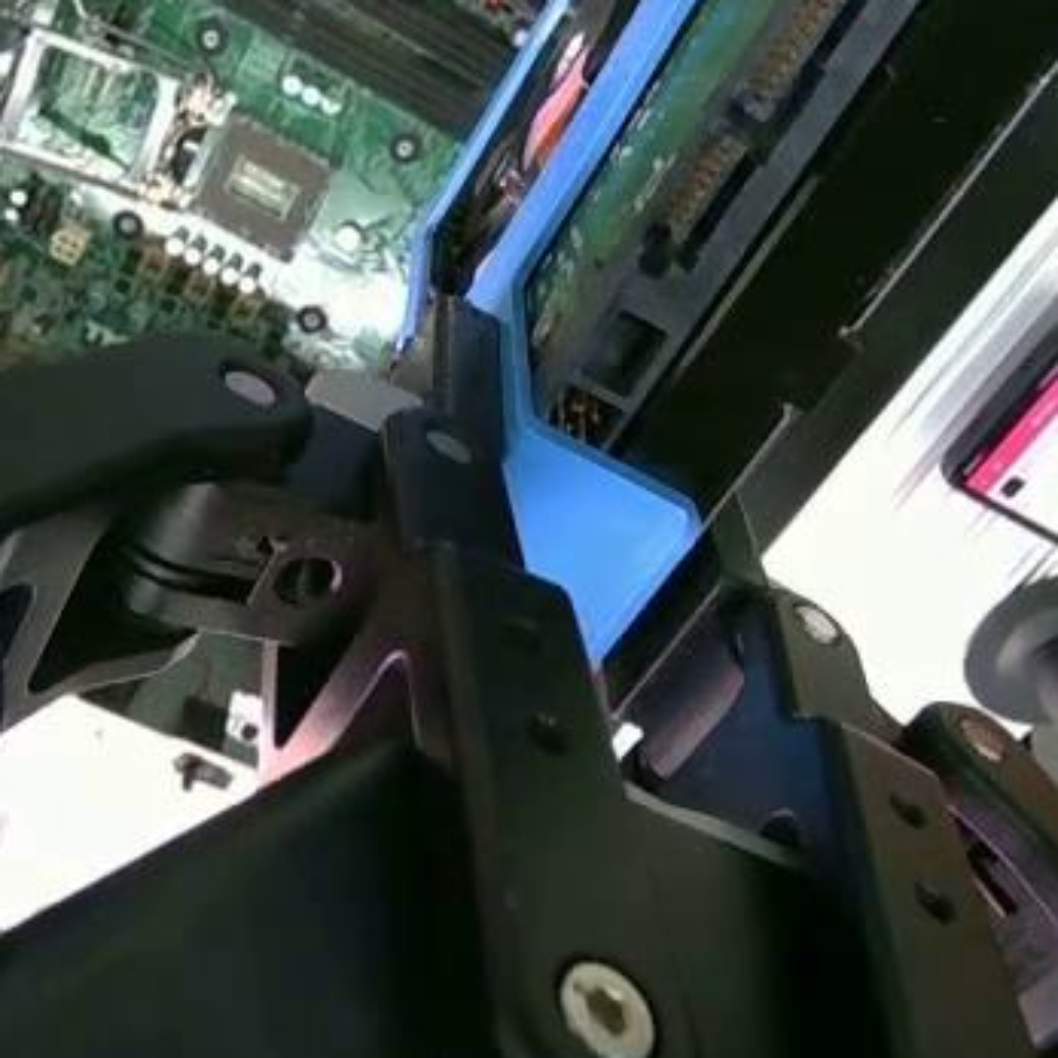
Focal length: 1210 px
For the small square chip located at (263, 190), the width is 4cm.
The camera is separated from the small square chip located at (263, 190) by 43cm.
